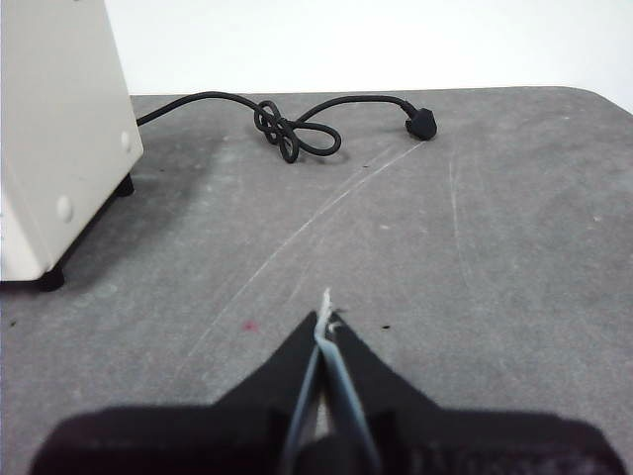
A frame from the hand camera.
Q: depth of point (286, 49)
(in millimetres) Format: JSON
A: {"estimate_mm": 680}
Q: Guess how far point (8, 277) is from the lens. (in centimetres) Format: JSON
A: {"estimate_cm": 28.3}
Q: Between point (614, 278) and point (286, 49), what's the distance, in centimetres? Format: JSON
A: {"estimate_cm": 54.6}
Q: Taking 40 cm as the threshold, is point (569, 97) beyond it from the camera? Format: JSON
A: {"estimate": true}
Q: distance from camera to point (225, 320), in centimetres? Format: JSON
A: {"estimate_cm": 29.4}
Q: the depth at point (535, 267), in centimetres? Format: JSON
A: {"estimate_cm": 33.1}
